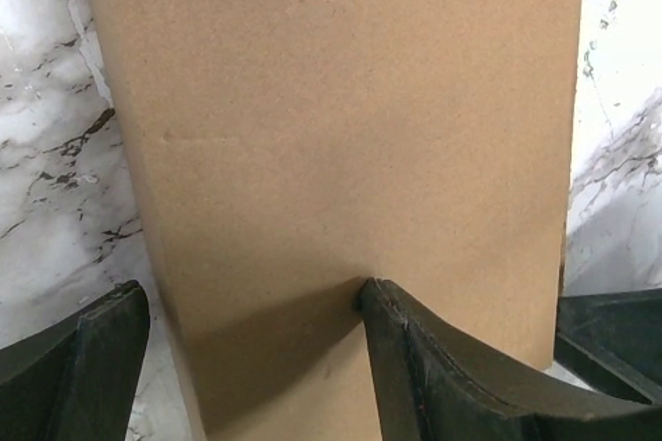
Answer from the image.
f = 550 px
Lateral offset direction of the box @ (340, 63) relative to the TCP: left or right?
From what I can see, right.

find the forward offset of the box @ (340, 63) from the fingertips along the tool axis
Estimated 3 centimeters.

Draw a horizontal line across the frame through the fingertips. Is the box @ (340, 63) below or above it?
The box @ (340, 63) appears above the fingertips in the frame.

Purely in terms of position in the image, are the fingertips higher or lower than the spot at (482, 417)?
In the image, the fingertips appear higher than the spot at (482, 417).

